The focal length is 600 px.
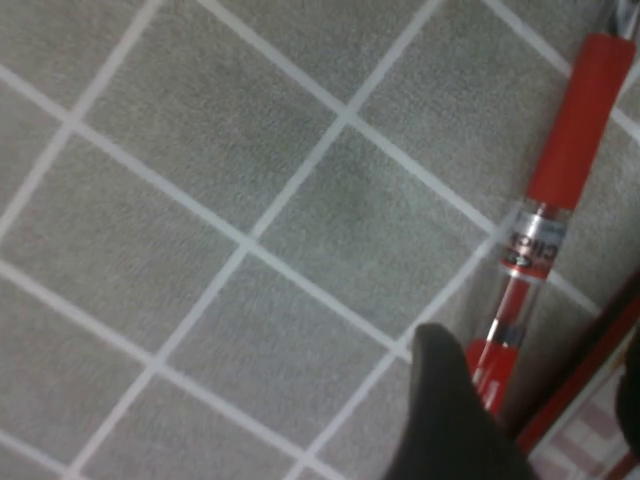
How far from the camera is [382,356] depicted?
164 mm

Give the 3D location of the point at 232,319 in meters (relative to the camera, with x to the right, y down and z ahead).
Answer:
(-0.021, 0.019, 0.158)

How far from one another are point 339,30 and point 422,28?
2.0 cm

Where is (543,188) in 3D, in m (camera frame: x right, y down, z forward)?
(0.056, -0.014, 0.148)

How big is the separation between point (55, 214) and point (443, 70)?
0.100 meters

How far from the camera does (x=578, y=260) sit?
16.0cm

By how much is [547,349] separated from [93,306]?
121mm

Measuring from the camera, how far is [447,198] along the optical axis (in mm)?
155

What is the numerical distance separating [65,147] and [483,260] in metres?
0.108

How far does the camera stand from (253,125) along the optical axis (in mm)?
146

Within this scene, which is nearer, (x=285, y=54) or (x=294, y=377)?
(x=285, y=54)

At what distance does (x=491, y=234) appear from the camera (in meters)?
0.158

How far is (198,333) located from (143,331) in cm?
1.4

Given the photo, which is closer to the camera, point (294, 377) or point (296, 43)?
point (296, 43)

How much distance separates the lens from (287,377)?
0.163 metres

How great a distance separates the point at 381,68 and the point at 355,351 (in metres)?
0.074

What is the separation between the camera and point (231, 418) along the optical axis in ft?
0.541

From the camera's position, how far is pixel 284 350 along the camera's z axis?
161 mm

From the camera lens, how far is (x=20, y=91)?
14.0 centimetres

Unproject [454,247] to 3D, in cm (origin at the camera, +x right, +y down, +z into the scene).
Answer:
(3.7, 0.0, 15.8)
